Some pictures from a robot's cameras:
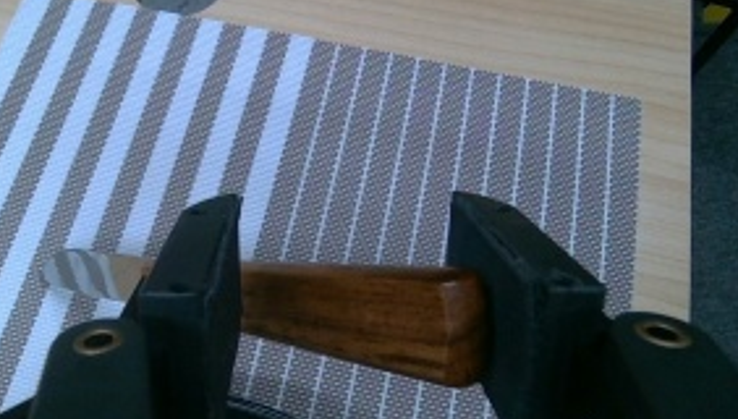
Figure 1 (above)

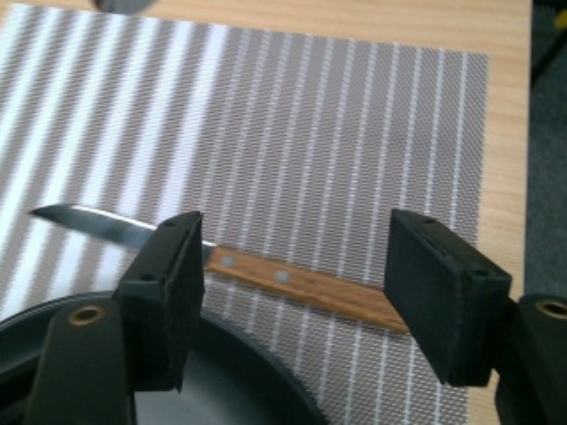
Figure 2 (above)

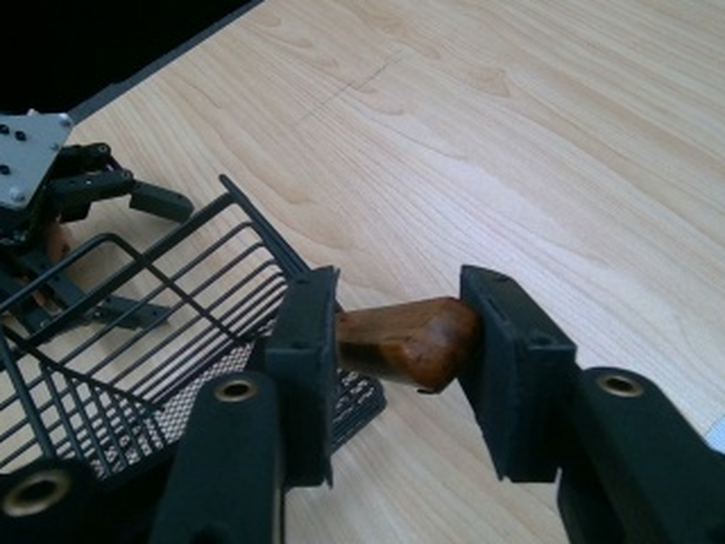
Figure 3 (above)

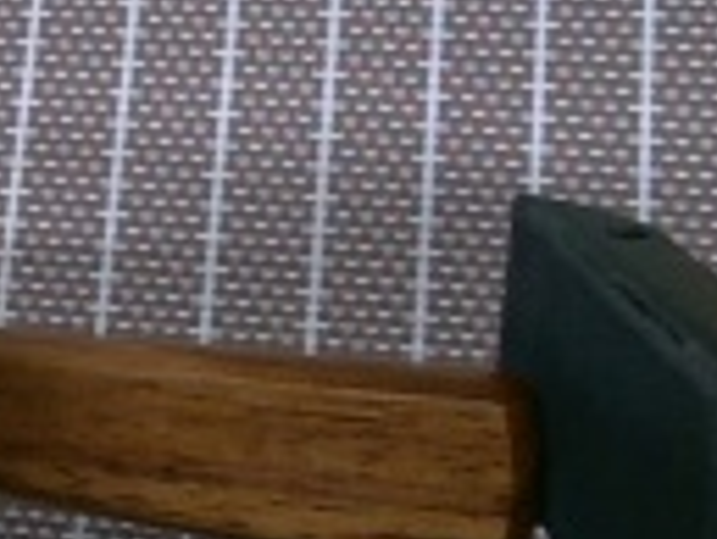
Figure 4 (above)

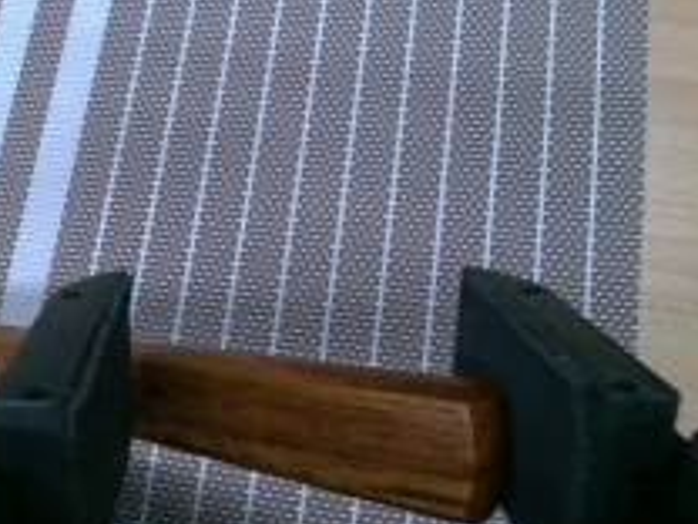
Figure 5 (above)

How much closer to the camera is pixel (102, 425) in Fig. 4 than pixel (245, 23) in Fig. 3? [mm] 351 millimetres
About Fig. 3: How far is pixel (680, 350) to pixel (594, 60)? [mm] 218 millimetres
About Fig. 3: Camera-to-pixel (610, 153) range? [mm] 317 millimetres
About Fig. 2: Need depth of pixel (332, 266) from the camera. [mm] 192 millimetres
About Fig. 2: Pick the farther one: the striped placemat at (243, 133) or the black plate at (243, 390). the striped placemat
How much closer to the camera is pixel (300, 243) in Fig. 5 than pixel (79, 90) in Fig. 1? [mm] 57 millimetres
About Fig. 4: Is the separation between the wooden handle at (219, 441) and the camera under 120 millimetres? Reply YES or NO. YES
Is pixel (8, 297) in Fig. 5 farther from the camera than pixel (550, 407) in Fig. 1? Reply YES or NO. YES
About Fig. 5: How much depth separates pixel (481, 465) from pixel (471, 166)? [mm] 116 millimetres
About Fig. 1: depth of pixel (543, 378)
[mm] 77 millimetres
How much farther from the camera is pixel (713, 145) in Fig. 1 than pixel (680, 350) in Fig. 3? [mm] 796 millimetres
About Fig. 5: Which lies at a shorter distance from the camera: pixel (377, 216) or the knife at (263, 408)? the knife at (263, 408)
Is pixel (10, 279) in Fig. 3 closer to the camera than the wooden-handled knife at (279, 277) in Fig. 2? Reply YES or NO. NO
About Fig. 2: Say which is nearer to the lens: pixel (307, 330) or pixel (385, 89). pixel (307, 330)
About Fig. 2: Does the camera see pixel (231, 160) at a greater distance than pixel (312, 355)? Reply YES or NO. YES
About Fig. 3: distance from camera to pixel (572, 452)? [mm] 71 millimetres
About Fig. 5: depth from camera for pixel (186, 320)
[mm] 187 millimetres
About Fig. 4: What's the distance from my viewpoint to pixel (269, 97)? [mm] 152 millimetres
